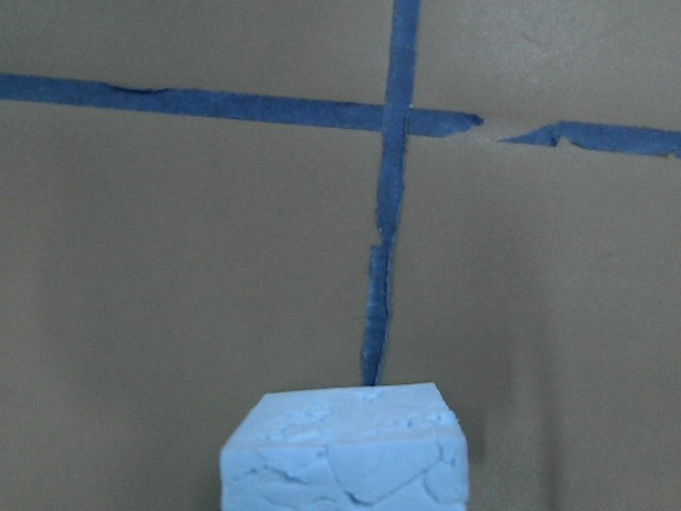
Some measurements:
Find the distance between the spot at pixel (34, 133) and the camera. No need to be exact. Say it as you would aloud. -> one hundred eighty-three millimetres
Work out how far the spot at pixel (14, 392) is from the camera's viewpoint. No need to be exact. Say it as you would aloud. -> one hundred eighty-one millimetres
distance camera the spot at pixel (605, 47)
No need to be exact. Say it as you would aloud. -> one hundred eighty-one millimetres
What is the depth value of the spot at pixel (144, 65)? No need to be exact. Say it as you would aloud. -> one hundred eighty-four millimetres
Let me know the depth of the spot at pixel (380, 59). No need to be exact. Say it as you would aloud. -> one hundred eighty-two millimetres
How far into the scene is the spot at pixel (231, 292), counting from the camera? No need to be exact. Say it as you would aloud. -> one hundred eighty millimetres
